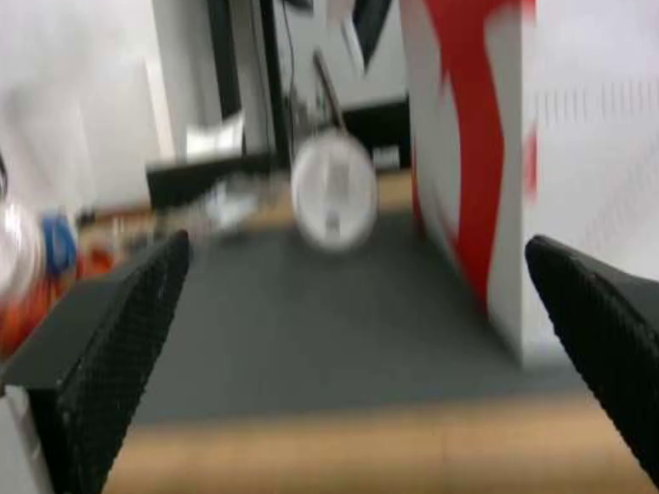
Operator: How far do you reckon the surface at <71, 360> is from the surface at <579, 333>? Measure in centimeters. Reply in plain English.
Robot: From the surface at <71, 360> to the surface at <579, 333> it is 11.2 cm.
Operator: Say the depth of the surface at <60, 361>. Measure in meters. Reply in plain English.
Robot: Seen from the camera, the surface at <60, 361> lies at a depth of 0.076 m.
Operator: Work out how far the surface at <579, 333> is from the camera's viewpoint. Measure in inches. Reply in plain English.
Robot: In camera coordinates, the surface at <579, 333> has a depth of 4.0 in.
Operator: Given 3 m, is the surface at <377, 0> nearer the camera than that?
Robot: yep
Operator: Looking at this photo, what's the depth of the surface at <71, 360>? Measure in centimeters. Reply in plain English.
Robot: The camera sees the surface at <71, 360> at a depth of 7.6 cm.
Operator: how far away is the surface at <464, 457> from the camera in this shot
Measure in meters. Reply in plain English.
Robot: From the lens, the surface at <464, 457> is about 0.231 m away.
